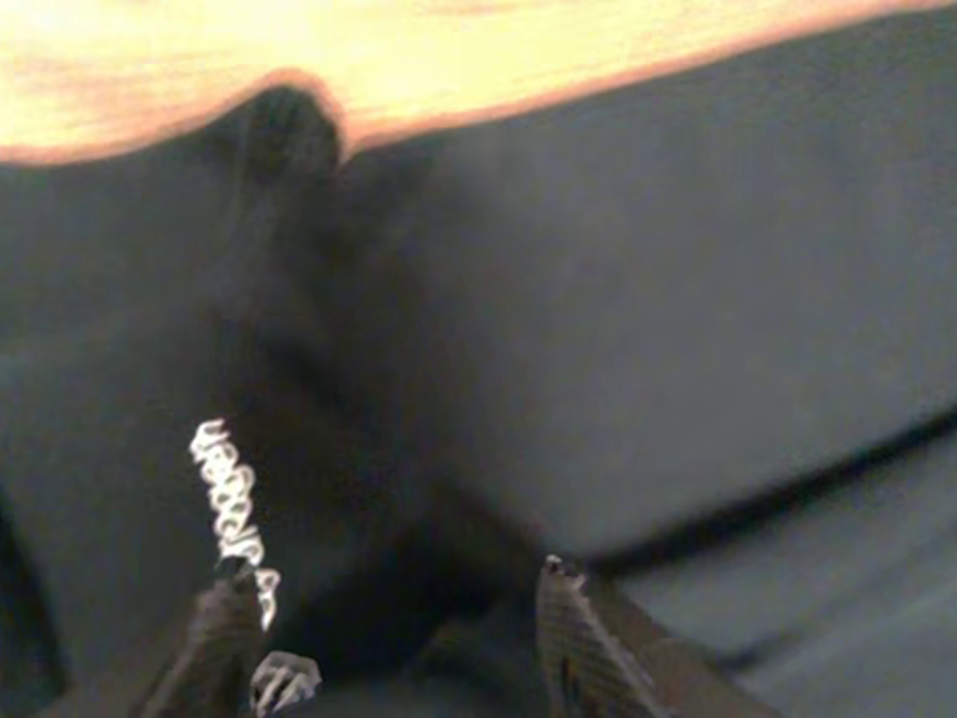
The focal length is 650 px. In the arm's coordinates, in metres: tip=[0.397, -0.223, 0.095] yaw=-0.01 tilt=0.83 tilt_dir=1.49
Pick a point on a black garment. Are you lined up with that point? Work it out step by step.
Black garment: at (642, 308)
Where the gripper would land if lowered vertically: (368, 601)
Offset right in the picture ≈ 0.093 m
Offset up in the picture ≈ 0.097 m
Picture right, in the arm's axes = (cos(yaw), sin(yaw)) = (cos(-0.01), sin(-0.01)) = (1.000, -0.010)
Picture up, in the arm's axes = (-sin(yaw), cos(yaw)) = (0.010, 1.000)
Move = offset right * picture right + offset up * picture up = 0.093 * (1.000, -0.010) + 0.097 * (0.010, 1.000) = (0.094, 0.096) m
New position = tip + move = (0.397, -0.223) + (0.094, 0.096) = (0.491, -0.127) m
Distance to move = sqrt(0.094^2 + 0.096^2) = 0.134 m
Lined up (within 0.02 m)? 0.134 >= 0.02, so no
